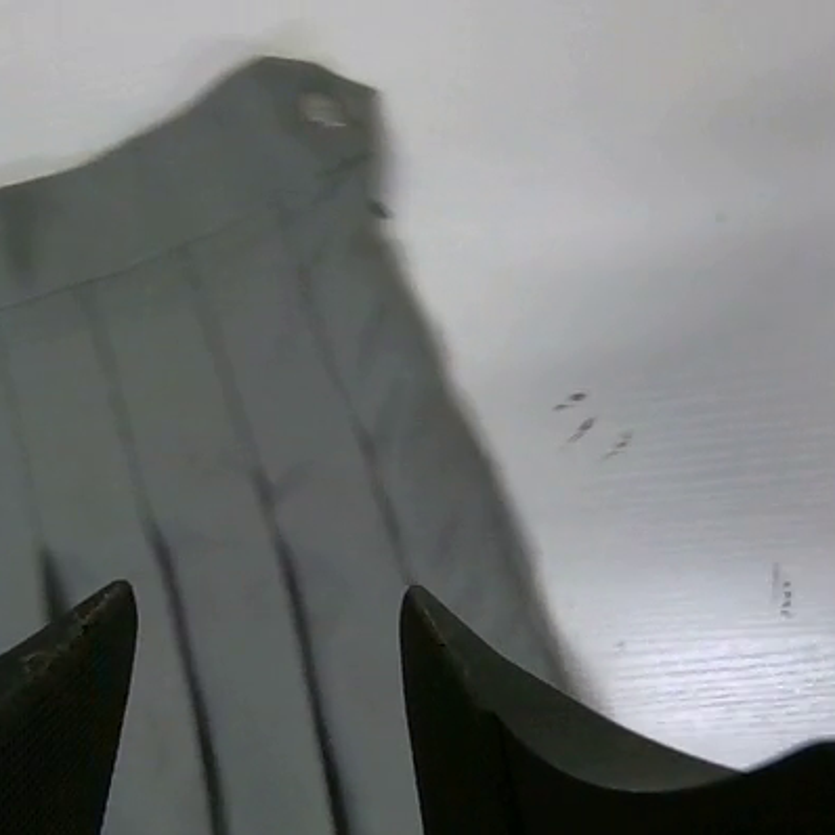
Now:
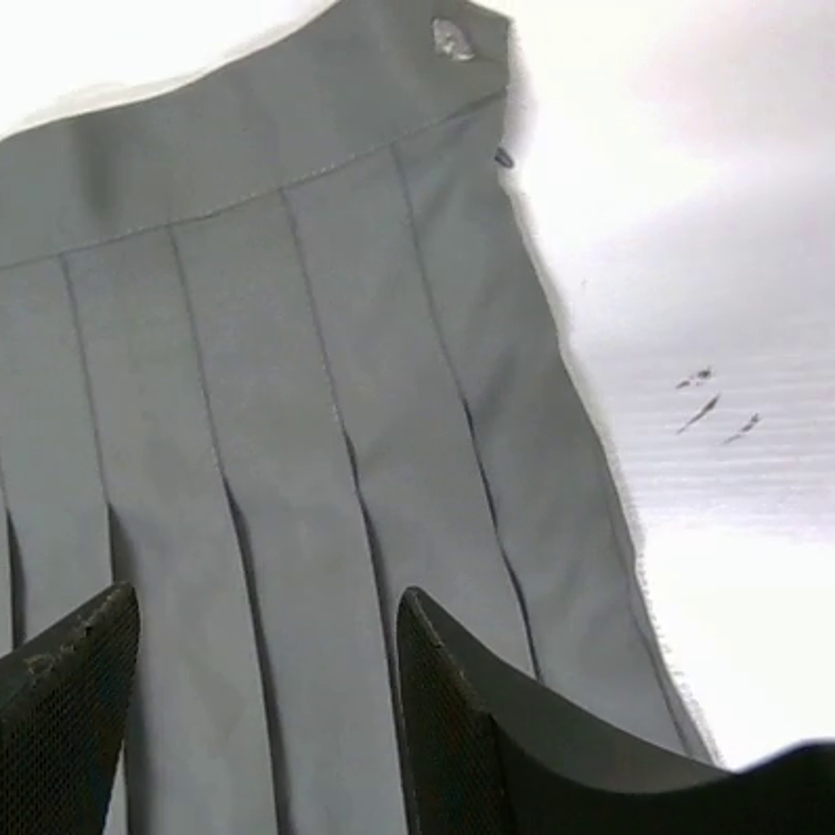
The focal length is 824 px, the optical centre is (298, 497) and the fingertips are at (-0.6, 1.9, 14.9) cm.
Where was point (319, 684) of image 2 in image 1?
[248, 711]
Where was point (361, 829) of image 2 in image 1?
out of view
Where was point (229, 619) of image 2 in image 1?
[156, 651]
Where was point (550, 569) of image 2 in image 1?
[452, 584]
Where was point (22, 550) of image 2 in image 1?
out of view
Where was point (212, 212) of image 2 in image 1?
[122, 270]
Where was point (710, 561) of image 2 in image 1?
[598, 570]
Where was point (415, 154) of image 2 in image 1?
[296, 211]
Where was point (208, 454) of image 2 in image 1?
[131, 493]
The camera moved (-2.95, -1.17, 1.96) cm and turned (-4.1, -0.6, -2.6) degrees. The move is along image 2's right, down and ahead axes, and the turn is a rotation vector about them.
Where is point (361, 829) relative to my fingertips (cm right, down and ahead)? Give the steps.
In image 1: out of view, so can't triangulate
Estimated depth: about 32.7 cm
Right of the camera = (x - centre x) * depth / focal length = (361 - 298) * 32.7 / 824 = 2.5 cm
Down from the camera = (y - centre y) * depth / focal length = (829 - 497) * 32.7 / 824 = 13.2 cm
From the fingertips = (right, down, depth) - fingertips = (2.5, 13.2, 32.7) - (-0.6, 1.9, 14.9) = (3.1, 11.3, 17.8) cm
Would closing now pinch that exact spot? no
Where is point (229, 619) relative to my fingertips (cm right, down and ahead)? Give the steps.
In image 1: (156, 651)
Lens distortion: small
With the camera's turn undone = (156, 651) rotated by (4.1, 0.6, 2.6) degrees = (161, 584)
Parallax in x = 161 - 229 = -68 px
Pixels from centre = 161 - 298 = -137 px
Depth = (focal length * move right - pixels from centre * move ahead) / parallax = (824 * (-2.95) - (-137) * 1.96) / (-68) = (-2430.8 - (-268.52)) / (-68) = -2162.28 / (-68) = 31.8 cm
Right of the camera = (x - centre x) * depth / focal length = (229 - 298) * 31.8 / 824 = -2.7 cm
Down from the camera = (y - centre y) * depth / focal length = (619 - 497) * 31.8 / 824 = 4.7 cm
From the fingertips = (right, down, depth) - fingertips = (-2.7, 4.7, 31.8) - (-0.6, 1.9, 14.9) = (-2.1, 2.8, 16.9) cm
Would closing now pinch that exact spot? no
